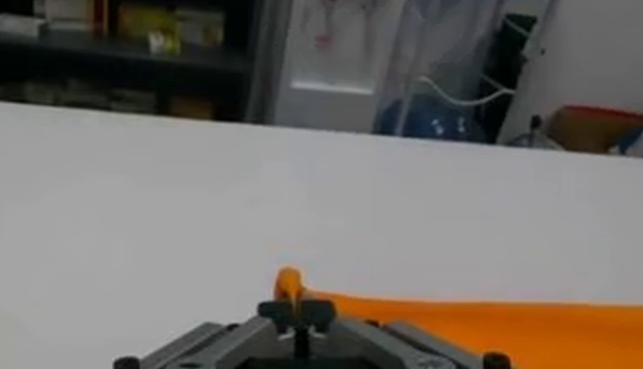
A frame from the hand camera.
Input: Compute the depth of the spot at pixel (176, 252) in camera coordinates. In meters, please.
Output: Roughly 0.3 m
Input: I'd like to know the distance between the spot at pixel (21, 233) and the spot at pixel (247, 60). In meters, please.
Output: Roughly 1.3 m
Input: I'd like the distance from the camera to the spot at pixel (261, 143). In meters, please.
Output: Roughly 0.5 m
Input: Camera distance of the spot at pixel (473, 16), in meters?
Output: Roughly 1.9 m
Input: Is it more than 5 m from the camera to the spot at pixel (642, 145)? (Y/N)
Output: N
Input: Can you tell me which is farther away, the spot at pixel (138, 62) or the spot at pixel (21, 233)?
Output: The spot at pixel (138, 62)
